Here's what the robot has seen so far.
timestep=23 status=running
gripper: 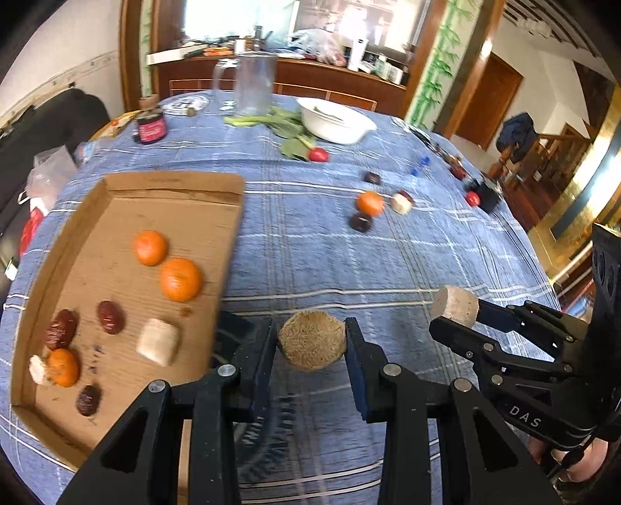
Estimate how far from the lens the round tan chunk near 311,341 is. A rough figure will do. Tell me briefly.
10 cm.
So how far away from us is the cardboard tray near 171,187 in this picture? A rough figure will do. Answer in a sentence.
Its depth is about 23 cm.
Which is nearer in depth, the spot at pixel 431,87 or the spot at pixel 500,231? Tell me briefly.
The spot at pixel 500,231, by the look of it.
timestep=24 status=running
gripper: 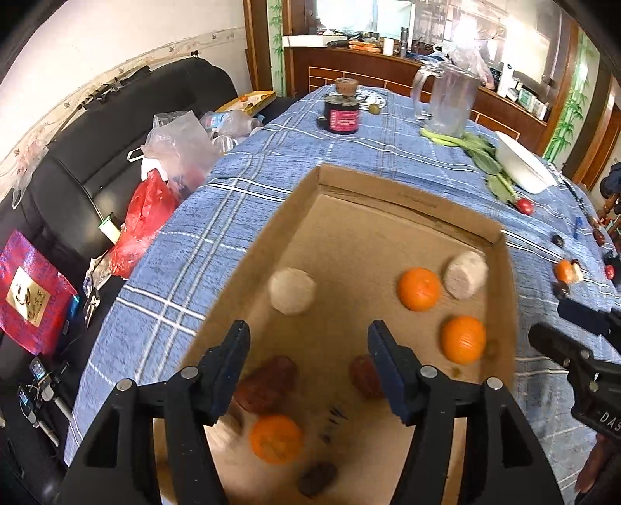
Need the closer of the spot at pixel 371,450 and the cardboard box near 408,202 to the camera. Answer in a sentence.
It's the spot at pixel 371,450.
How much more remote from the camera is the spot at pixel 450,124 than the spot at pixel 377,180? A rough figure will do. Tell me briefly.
11 cm farther.
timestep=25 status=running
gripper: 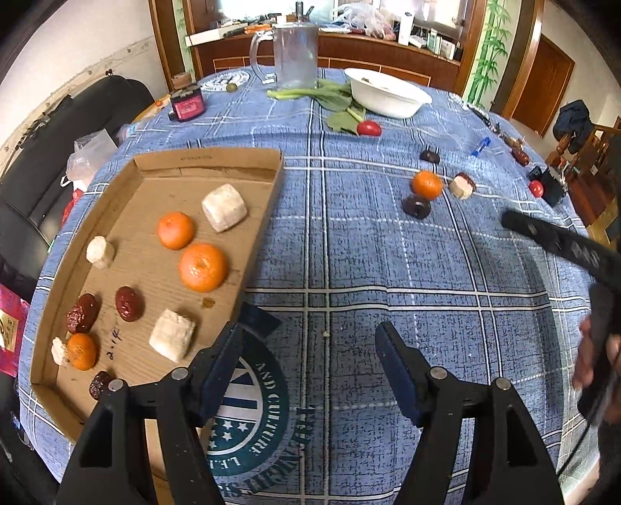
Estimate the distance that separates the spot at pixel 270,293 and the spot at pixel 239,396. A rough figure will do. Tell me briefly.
About 8 cm, straight-line.
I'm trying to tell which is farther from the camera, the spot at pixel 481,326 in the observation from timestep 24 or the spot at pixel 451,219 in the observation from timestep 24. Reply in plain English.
Looks like the spot at pixel 451,219 in the observation from timestep 24.
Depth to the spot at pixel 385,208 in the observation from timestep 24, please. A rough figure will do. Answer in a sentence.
The depth is 23 cm.
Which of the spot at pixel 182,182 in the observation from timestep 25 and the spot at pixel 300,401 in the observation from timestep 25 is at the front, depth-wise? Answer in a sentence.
It looks like the spot at pixel 300,401 in the observation from timestep 25 is nearer.
